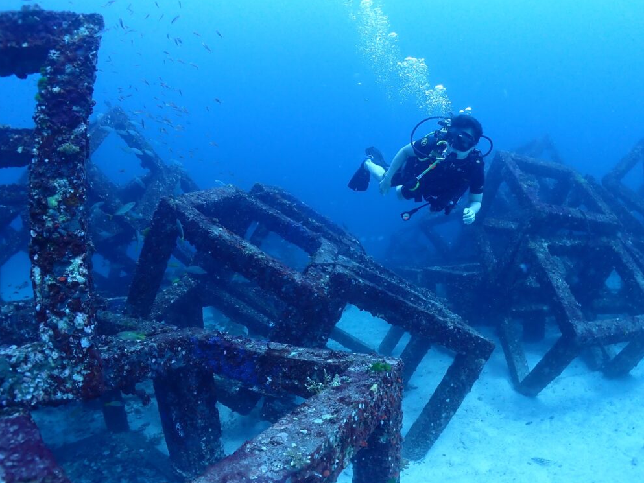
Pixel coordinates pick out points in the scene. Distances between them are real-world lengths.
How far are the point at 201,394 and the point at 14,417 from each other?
1873mm

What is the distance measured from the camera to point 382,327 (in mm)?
11079

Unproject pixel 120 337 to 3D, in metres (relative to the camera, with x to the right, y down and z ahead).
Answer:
(-1.92, 0.92, 3.33)

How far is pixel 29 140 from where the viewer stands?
4.28m

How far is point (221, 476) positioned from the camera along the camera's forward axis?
5.32 ft

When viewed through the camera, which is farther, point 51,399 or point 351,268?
point 351,268

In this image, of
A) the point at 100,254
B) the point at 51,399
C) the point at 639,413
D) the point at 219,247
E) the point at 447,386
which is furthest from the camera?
the point at 100,254

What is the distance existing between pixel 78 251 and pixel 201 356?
1.37 m

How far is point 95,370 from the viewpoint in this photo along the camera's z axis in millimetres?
2301

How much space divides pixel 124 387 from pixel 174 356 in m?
0.44

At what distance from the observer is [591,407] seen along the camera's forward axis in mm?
6901

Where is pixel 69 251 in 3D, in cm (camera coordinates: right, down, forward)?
(-167, 7, 232)

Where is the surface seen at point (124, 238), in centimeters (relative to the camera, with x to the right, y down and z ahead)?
(-511, -7, 906)

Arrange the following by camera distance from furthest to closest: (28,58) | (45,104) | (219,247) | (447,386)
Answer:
(447,386)
(219,247)
(28,58)
(45,104)

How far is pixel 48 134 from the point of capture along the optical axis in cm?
251

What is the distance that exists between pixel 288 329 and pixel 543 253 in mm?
5830

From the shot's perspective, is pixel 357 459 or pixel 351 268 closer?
pixel 357 459

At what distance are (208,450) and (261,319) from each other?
319cm

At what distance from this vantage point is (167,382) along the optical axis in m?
3.59

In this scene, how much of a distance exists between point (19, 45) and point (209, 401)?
3.70 meters

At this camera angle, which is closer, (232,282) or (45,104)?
(45,104)

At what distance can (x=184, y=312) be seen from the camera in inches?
265

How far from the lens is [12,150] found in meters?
4.25
